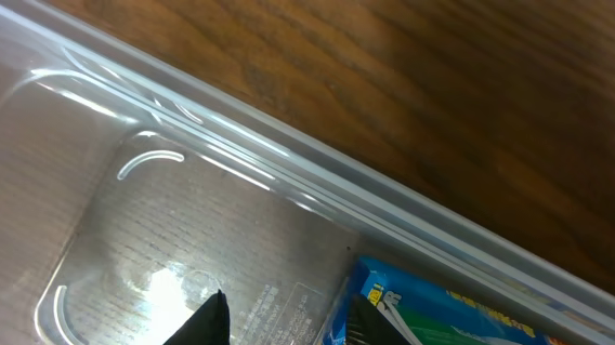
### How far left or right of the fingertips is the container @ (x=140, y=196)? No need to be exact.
Left 7 centimetres.

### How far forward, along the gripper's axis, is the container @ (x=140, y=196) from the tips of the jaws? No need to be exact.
7 centimetres.

